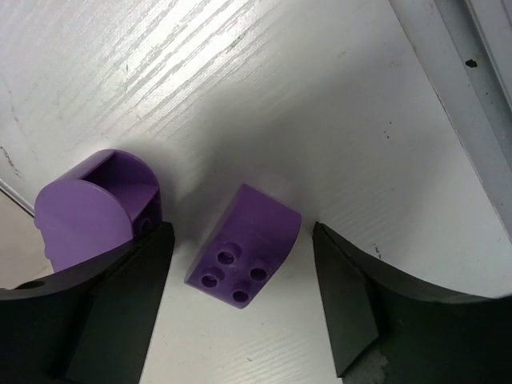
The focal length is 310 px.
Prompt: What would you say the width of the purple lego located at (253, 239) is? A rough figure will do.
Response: about 3 cm

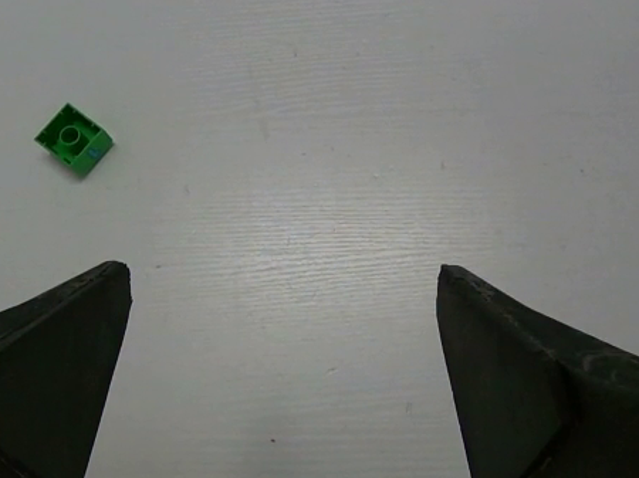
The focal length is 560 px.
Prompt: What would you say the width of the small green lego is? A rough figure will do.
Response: about 4 cm

